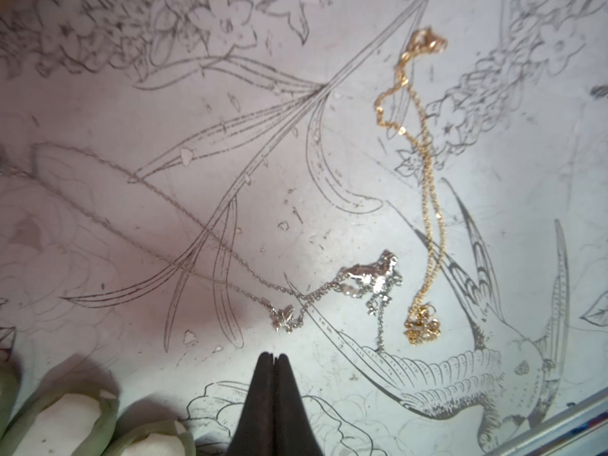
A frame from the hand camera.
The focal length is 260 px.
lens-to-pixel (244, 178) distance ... 4.1 inches
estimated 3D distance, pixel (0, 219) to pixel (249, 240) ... 3.9 inches
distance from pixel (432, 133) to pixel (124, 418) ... 7.5 inches
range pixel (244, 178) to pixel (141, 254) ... 2.1 inches
